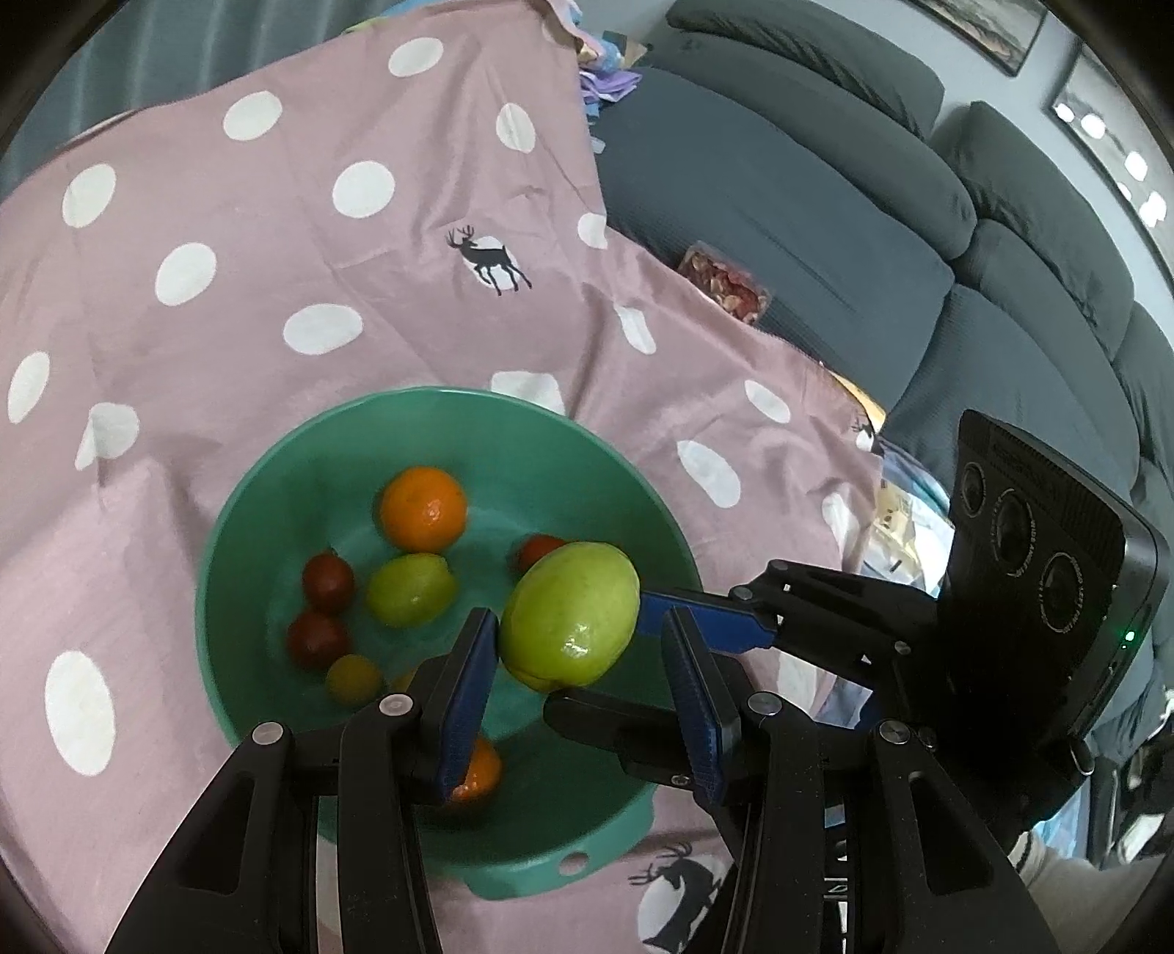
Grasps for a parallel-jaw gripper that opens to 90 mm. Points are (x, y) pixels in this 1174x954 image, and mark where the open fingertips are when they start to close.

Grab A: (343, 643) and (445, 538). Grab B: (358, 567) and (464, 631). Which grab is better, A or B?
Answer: B

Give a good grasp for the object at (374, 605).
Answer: [[334, 633], [481, 567]]

